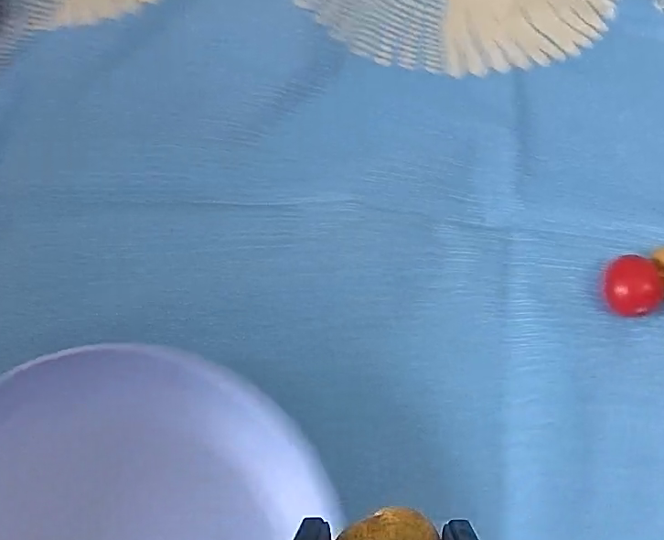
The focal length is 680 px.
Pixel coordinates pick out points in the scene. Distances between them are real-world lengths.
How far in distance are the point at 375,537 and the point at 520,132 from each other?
0.29 meters

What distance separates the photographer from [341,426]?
28.9 cm

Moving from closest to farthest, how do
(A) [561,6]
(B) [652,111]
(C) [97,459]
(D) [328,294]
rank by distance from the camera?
(C) [97,459] → (D) [328,294] → (B) [652,111] → (A) [561,6]

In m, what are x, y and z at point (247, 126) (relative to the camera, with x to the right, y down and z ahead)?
(-0.047, -0.080, 0.371)

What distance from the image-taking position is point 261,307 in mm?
318

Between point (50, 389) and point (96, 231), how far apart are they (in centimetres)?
9.6

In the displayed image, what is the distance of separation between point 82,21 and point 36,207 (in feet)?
0.49

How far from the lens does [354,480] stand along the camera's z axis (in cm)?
27.5

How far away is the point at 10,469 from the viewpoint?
10.47 inches

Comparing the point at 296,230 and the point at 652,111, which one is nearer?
the point at 296,230

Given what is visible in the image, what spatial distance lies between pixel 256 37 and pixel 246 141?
0.08 metres

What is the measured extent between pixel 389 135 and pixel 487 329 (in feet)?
0.41

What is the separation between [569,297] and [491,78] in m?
0.15

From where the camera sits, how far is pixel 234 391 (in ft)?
0.89

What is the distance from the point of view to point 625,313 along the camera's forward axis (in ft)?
1.00

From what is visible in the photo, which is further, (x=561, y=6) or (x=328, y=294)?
(x=561, y=6)

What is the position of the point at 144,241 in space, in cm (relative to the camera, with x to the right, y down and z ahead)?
(-9.5, -1.6, 33.8)

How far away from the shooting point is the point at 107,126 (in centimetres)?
37.5

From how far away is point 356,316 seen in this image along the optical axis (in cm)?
31.6

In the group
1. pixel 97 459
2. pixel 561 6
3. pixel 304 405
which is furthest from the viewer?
pixel 561 6

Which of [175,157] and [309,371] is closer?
[309,371]

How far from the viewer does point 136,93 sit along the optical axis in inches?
15.16

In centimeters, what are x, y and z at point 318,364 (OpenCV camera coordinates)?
(-0.6, 4.2, 30.4)
